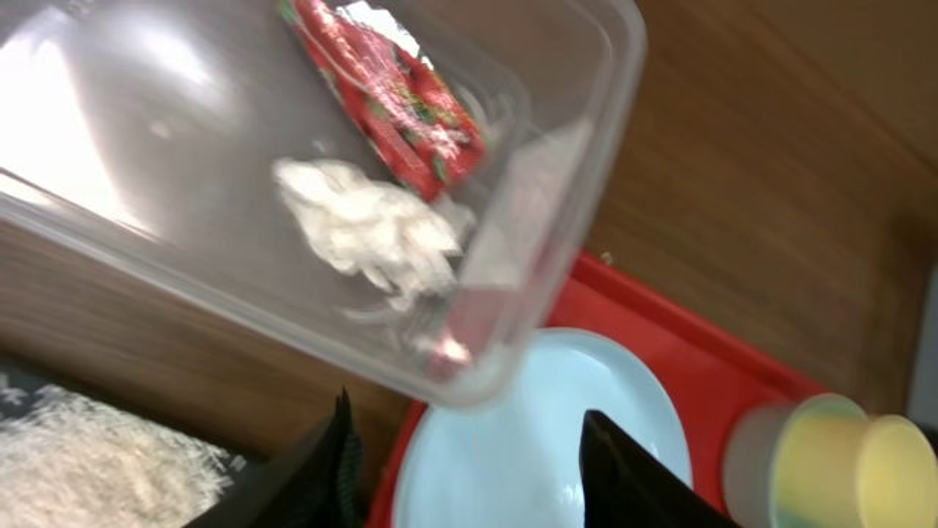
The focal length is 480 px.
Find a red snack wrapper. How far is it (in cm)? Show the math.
Pixel: (418, 126)
Edges: (346, 110), (417, 57)
Size in the image = √((417 − 346)² + (110 − 57)²) = 89 px
Physical size ≈ 4.9 cm
Depth = focal length × physical size ÷ size in the image = 480 × 4.9 ÷ 89 = 26.4 cm
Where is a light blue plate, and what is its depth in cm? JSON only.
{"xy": [490, 471], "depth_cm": 26.2}
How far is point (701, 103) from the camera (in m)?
0.359
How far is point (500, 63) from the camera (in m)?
0.282
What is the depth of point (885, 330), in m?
0.414
